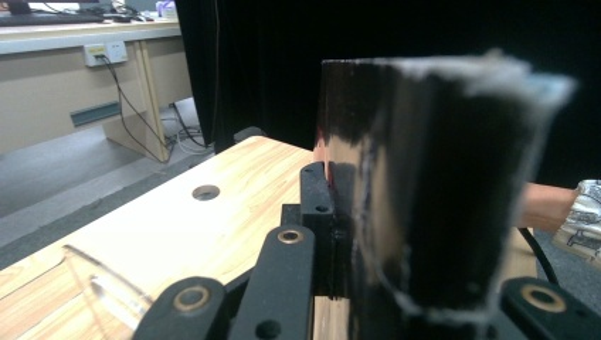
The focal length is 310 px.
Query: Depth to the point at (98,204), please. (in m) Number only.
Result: 1.4
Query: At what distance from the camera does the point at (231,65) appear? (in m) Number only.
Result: 1.6
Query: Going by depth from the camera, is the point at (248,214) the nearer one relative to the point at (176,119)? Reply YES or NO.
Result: YES
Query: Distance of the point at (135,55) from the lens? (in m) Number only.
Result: 1.5
